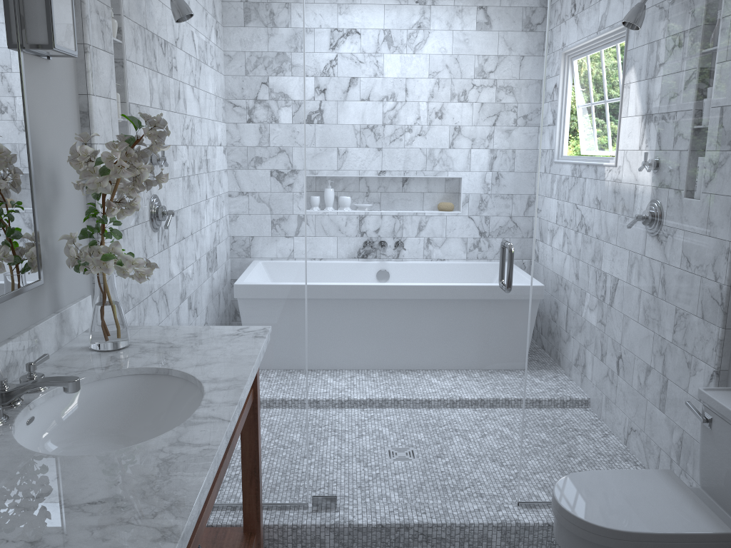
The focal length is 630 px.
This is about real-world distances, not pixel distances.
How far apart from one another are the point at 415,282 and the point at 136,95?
2981mm

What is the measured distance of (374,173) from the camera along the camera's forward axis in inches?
252

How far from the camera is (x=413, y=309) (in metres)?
5.36

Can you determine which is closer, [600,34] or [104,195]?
[104,195]

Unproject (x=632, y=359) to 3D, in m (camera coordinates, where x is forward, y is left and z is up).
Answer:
(4.90, -2.06, -0.66)

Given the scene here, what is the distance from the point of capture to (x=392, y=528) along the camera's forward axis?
2.38 metres

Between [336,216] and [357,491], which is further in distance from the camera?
[336,216]

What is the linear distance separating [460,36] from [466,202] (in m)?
1.89

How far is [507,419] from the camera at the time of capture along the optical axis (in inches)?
191

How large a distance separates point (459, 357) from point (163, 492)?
14.4ft

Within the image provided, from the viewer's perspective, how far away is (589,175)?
226 inches

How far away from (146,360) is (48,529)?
2.77ft

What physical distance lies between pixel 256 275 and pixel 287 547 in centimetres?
381

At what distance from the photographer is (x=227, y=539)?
218 cm

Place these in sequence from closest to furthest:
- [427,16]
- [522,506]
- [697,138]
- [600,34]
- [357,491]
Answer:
1. [522,506]
2. [357,491]
3. [697,138]
4. [600,34]
5. [427,16]

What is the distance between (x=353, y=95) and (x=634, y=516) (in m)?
5.53

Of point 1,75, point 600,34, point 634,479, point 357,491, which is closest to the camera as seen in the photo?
point 1,75

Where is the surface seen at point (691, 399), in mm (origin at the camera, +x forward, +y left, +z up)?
(4590, -2363, -908)

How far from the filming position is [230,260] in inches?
252

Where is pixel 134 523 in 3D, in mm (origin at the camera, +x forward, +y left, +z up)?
(1052, 384, -415)

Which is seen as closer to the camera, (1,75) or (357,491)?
(1,75)

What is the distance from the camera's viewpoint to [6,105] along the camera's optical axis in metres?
1.62

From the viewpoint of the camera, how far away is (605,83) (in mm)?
6096
